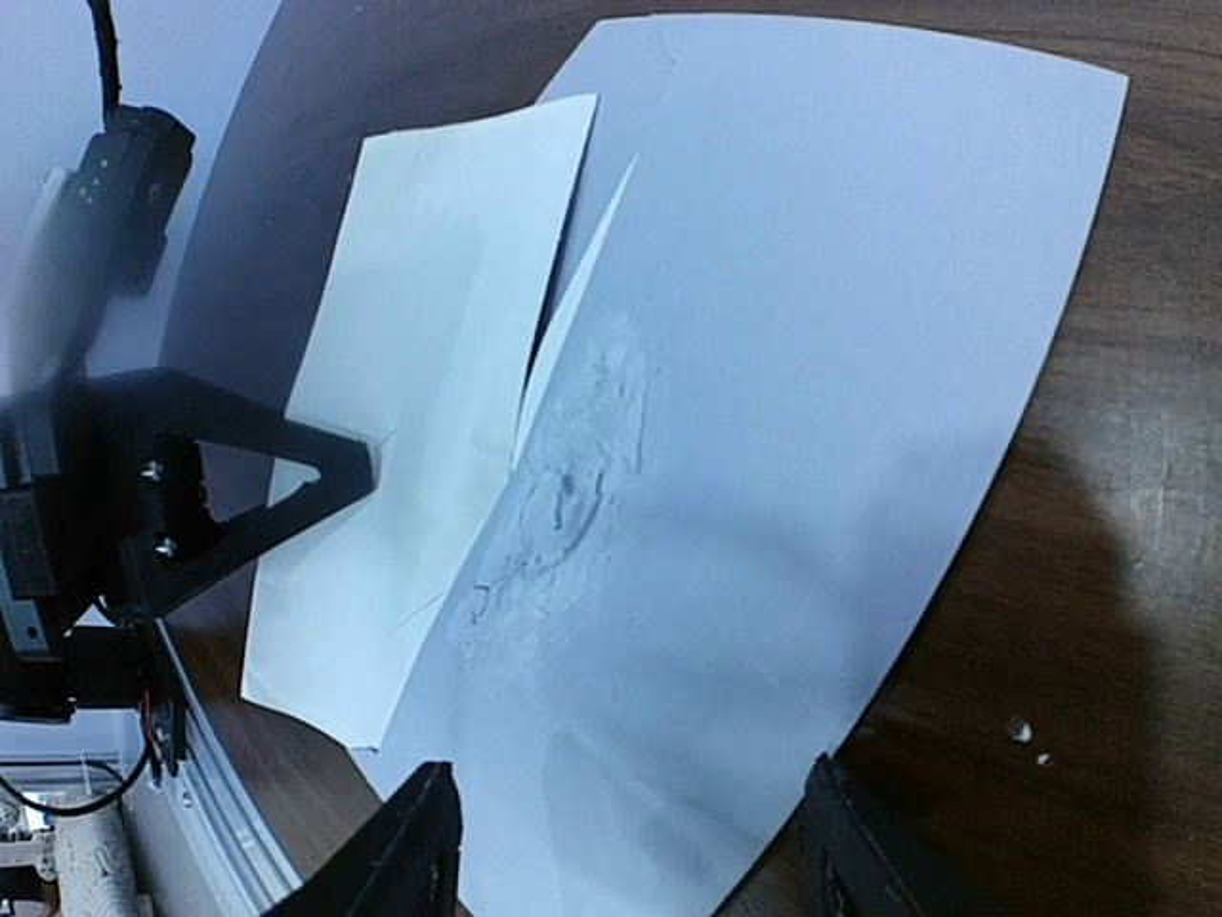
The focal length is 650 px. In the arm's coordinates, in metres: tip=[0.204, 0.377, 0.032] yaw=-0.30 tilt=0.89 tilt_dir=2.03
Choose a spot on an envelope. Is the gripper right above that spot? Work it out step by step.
Envelope: pixel (816, 316)
Spot straight below the gripper: (701, 771)
Offset right in the image ~ 0.026 m
Offset up in the image ~ 0.078 m
Image right, in the arm's axes = (cos(yaw), sin(yaw)) = (cos(-0.30), sin(-0.30)) = (0.955, -0.296)
Image up, in the arm's axes = (-sin(yaw), cos(yaw)) = (0.296, 0.955)
Move = offset right * image right + offset up * image up = 0.026 * (0.955, -0.296) + 0.078 * (0.296, 0.955) = (0.048, 0.067) m
Target = tip + move = (0.204, 0.377) + (0.048, 0.067) = (0.252, 0.444) m
Length of the move = sqrt(0.048**2 + 0.067**2) = 0.082 m
Lined up (within 0.02 m)? 0.082 >= 0.02, so no
